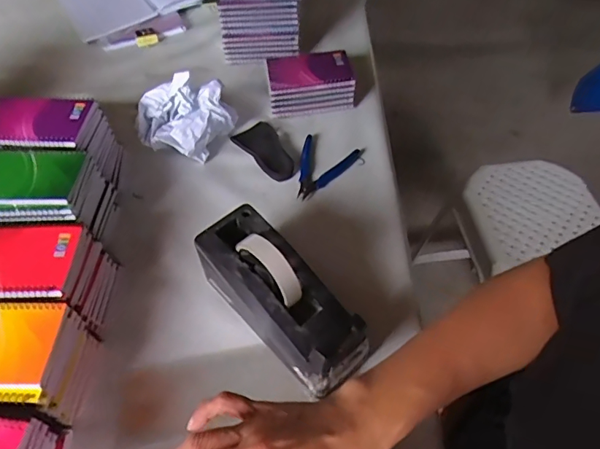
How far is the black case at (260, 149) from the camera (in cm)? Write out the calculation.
Opposite edges: (245, 130), (293, 175)
Real span across the line of sight ≈ 9.8 cm
Span in the image = √((293 - 245)² + (175 - 130)²) = 66 px
Focal length ≈ 470 px
Distance from the camera = focal length · real span / span in the image = 470 · 9.8 / 66 = 69.8 cm
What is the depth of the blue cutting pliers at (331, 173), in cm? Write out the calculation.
Opposite edges: (313, 137), (297, 196)
Real span across the line of sight ≈ 8.9 cm
Span in the image = √((313 - 297)² + (196 - 137)²) = 61 px
Distance from the camera = focal length · real span / span in the image = 470 · 8.9 / 61 = 68.6 cm
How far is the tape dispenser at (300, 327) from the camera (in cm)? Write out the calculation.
Opposite edges: (213, 223), (352, 374)
Real span across the line of sight ≈ 21.9 cm
Span in the image = √((352 - 213)² + (374 - 223)²) = 205 px
Distance from the camera = focal length · real span / span in the image = 470 · 21.9 / 205 = 50.2 cm
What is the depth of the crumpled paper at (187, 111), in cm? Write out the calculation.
Opposite edges: (139, 100), (234, 129)
Real span across the line of sight ≈ 14.3 cm
Span in the image = √((234 - 139)² + (129 - 100)²) = 99 px
Distance from the camera = focal length · real span / span in the image = 470 · 14.3 / 99 = 67.9 cm
